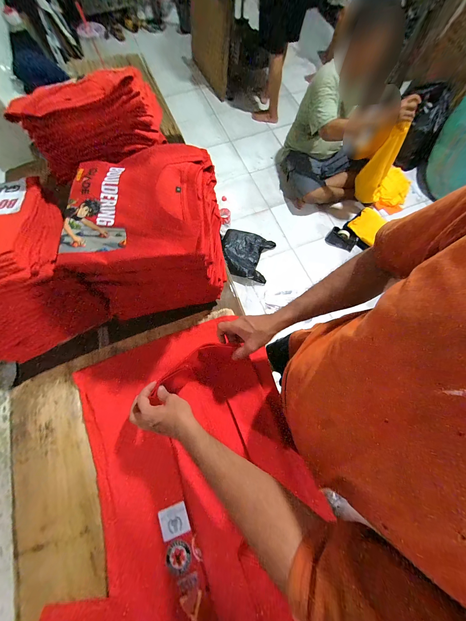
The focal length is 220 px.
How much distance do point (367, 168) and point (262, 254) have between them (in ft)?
3.22

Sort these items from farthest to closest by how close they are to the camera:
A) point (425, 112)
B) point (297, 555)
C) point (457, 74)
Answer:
point (425, 112) > point (457, 74) > point (297, 555)

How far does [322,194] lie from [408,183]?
751mm

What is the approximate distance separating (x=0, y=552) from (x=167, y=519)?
1.061 ft

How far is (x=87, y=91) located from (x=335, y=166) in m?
1.78

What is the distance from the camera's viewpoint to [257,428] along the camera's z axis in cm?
50.0

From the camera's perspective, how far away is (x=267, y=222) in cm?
167.8

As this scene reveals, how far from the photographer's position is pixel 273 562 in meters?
0.24

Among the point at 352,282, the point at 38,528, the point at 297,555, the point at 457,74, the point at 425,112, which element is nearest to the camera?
the point at 297,555

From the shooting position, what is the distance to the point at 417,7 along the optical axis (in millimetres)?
1413

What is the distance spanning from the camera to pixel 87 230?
0.41 metres

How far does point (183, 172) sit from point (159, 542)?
2.418 feet

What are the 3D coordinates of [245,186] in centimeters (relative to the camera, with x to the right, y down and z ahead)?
(10.5, -102.2, 179.6)

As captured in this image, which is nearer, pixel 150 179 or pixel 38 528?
pixel 150 179

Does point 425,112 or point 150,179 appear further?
point 425,112

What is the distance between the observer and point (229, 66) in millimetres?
1838

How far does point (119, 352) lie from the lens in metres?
0.57

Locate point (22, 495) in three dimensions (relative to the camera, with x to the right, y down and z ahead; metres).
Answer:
(-0.459, 0.405, 0.475)

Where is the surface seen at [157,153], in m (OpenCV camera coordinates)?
(-0.145, -0.303, 0.420)

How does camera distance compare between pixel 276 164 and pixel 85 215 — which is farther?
pixel 276 164

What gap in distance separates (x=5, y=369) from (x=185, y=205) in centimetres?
63.7

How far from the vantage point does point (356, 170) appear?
1.65 m

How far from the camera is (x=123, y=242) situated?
0.40 metres
